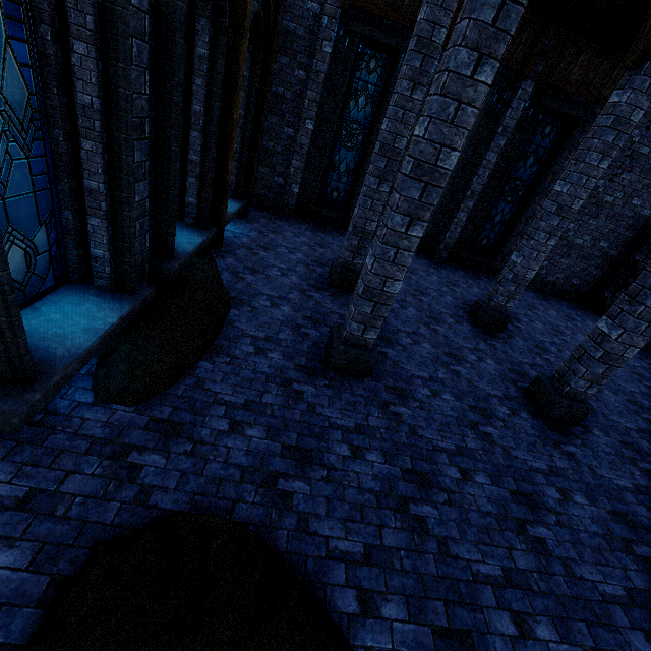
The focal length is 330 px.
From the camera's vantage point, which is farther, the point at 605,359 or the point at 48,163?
the point at 605,359

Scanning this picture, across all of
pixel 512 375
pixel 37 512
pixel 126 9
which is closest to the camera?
pixel 37 512

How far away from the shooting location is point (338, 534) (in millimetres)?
3176

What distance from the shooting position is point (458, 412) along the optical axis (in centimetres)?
527

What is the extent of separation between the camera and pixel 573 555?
3717 mm

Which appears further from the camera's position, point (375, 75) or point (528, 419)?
point (375, 75)

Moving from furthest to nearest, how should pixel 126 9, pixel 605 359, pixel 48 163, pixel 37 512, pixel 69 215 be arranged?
pixel 605 359 > pixel 69 215 > pixel 48 163 > pixel 126 9 > pixel 37 512

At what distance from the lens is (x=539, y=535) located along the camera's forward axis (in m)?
3.81

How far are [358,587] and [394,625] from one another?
37 centimetres

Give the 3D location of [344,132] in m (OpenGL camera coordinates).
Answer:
(0.62, 6.34, -10.71)

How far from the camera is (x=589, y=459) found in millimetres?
5238

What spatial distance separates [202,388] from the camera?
13.7 ft

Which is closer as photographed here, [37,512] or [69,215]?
[37,512]

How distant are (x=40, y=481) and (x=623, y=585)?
601 centimetres

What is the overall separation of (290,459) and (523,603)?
264cm

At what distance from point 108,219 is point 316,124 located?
28.7 feet

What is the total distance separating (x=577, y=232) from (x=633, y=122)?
22.3ft

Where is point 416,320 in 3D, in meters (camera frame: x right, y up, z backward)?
(2.13, 0.11, -7.63)

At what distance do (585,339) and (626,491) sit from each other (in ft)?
7.65

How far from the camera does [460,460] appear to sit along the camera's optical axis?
443 centimetres

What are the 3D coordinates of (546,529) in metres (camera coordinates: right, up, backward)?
(2.66, -2.45, -3.91)

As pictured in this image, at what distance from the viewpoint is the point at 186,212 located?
6.55 m

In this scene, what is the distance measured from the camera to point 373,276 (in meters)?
4.41
